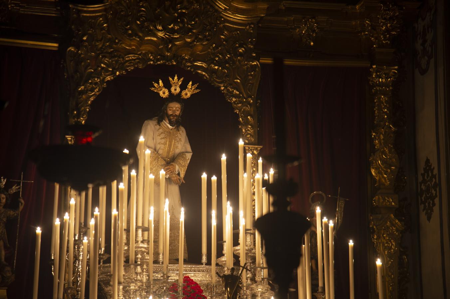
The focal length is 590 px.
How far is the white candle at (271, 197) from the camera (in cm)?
439.3
